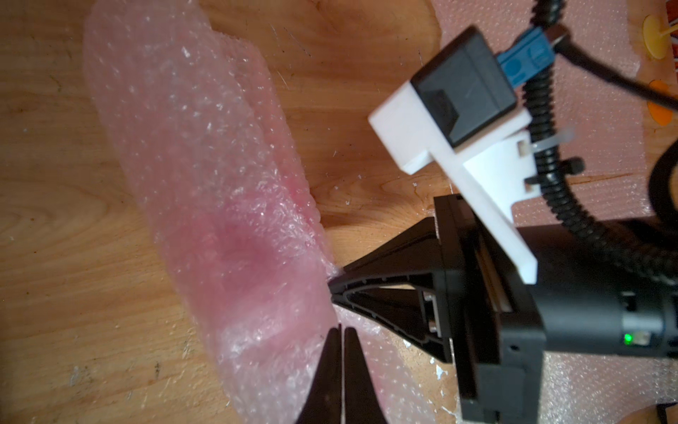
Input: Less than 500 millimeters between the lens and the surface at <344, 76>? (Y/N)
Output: Y.
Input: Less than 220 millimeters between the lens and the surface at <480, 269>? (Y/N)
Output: Y.
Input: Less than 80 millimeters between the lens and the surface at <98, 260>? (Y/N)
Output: N.
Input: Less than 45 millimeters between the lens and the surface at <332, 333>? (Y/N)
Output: N.
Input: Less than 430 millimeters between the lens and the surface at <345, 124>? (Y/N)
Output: Y.
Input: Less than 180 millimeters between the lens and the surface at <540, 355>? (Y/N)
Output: Y.
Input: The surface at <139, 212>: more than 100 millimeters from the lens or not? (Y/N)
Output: Y.
